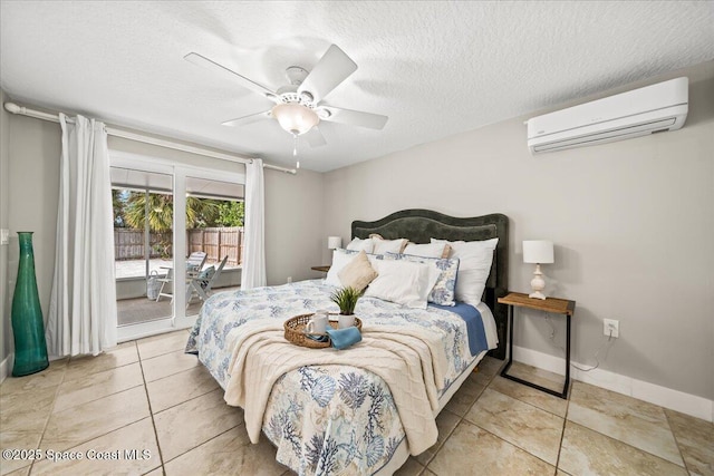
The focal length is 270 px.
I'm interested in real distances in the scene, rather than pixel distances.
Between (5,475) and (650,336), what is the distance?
13.1 feet

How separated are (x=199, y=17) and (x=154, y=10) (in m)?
0.22

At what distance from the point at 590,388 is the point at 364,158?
3450 millimetres

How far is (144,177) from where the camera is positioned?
10.6 ft

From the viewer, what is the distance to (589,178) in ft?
7.19

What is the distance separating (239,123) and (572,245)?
2.96 meters

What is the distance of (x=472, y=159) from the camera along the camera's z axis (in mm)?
2855

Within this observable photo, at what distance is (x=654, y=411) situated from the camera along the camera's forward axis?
6.02 ft

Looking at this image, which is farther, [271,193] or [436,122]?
[271,193]

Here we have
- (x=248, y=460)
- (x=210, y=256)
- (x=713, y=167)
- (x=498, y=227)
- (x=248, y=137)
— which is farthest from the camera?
(x=210, y=256)

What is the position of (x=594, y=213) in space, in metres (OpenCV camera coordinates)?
(1.94, -0.20, 2.17)

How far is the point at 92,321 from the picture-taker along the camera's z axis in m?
2.53

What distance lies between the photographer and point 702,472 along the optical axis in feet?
4.48

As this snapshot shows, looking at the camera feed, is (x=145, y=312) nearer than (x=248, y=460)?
No

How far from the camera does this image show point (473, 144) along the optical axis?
9.32 feet

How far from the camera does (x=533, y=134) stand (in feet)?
7.36

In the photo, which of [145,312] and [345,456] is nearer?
[345,456]

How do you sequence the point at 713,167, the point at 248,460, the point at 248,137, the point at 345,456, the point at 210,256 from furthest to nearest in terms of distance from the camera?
the point at 210,256 → the point at 248,137 → the point at 713,167 → the point at 248,460 → the point at 345,456

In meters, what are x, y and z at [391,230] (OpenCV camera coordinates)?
(0.45, -0.10, 3.48)

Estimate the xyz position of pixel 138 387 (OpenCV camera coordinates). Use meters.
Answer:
(-1.72, 1.18, 2.09)

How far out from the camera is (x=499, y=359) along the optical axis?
8.46 feet

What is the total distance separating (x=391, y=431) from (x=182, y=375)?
2003 millimetres

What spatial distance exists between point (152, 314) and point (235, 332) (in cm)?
261
